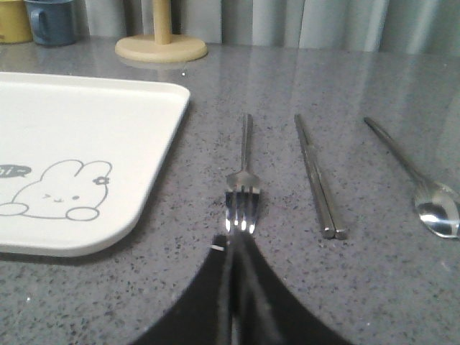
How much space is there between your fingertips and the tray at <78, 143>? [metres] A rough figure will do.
Approximately 0.24 metres.
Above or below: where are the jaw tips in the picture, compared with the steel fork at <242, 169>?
Below.
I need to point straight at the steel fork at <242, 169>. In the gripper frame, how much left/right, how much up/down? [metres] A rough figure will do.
Right: 0.01 metres, down: 0.03 metres.
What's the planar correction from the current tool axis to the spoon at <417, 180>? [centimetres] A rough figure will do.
Right: 15 centimetres, down: 4 centimetres.
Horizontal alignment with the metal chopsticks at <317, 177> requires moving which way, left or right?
Right.
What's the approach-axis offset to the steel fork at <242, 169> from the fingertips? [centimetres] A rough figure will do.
Approximately 16 centimetres.
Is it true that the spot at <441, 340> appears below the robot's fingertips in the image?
Yep.
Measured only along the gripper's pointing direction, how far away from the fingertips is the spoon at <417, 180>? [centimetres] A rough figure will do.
Approximately 16 centimetres.
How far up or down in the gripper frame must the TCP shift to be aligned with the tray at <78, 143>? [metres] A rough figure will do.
Down: 0.02 metres.
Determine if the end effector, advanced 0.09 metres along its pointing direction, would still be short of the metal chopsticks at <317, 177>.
Yep.
